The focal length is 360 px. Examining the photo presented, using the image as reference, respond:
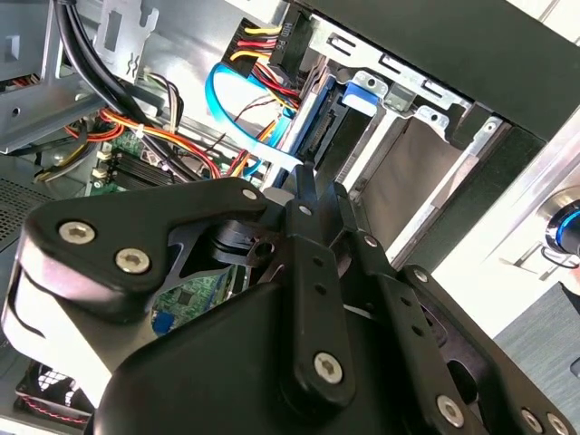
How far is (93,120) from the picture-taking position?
1.041 feet

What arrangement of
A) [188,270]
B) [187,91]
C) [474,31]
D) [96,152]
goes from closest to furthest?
[188,270] < [474,31] < [187,91] < [96,152]

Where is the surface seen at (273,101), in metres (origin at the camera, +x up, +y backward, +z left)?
(0.103, -0.324, 0.014)

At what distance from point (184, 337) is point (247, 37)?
0.460 feet

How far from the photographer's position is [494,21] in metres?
0.139

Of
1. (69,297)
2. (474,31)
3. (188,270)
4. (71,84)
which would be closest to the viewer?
(69,297)

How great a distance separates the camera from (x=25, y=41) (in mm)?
256

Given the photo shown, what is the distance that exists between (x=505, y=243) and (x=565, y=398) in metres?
1.971

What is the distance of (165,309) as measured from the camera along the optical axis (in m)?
0.446

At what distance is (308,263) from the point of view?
90 mm

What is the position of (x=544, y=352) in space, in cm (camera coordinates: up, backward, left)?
(-62.3, -160.3, -115.3)

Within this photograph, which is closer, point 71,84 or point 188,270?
point 188,270

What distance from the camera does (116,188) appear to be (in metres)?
0.365

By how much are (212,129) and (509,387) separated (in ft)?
1.036

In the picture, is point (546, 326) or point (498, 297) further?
point (546, 326)

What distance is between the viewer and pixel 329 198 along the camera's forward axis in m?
0.155

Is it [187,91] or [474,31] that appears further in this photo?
[187,91]

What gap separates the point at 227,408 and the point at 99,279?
1.25 inches

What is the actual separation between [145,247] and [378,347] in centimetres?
5.8

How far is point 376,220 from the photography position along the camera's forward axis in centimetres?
29.9

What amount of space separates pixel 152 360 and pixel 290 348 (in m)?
0.024

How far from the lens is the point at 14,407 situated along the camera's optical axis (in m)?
0.319

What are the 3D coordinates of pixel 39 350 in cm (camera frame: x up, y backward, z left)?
(-3.0, -7.8, 5.5)
